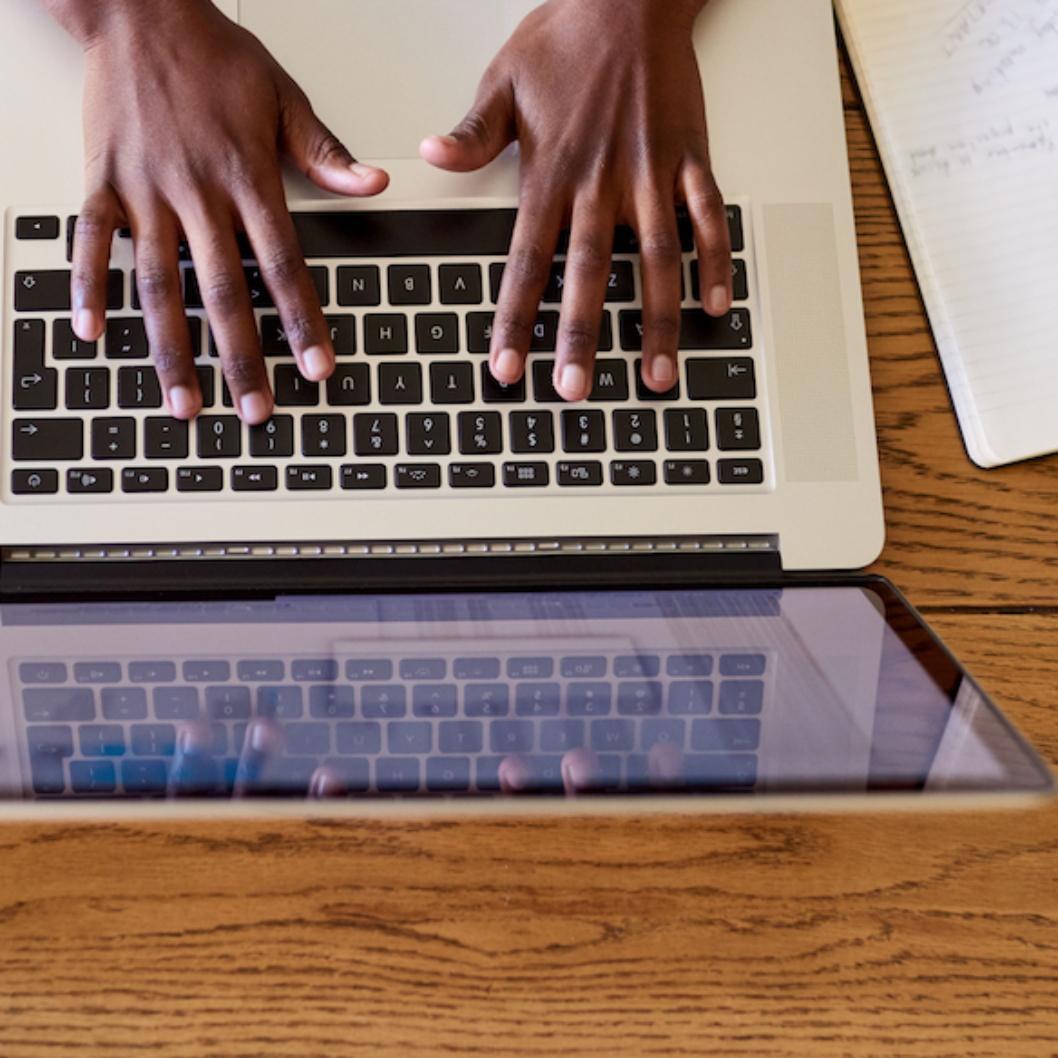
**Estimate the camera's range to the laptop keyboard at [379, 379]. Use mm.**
660 millimetres

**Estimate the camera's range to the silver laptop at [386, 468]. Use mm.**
651 millimetres

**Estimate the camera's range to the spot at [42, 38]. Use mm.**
695 millimetres

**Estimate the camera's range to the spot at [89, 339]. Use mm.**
656 millimetres

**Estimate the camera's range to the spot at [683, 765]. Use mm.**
575 millimetres

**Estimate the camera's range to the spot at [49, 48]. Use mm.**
694 millimetres

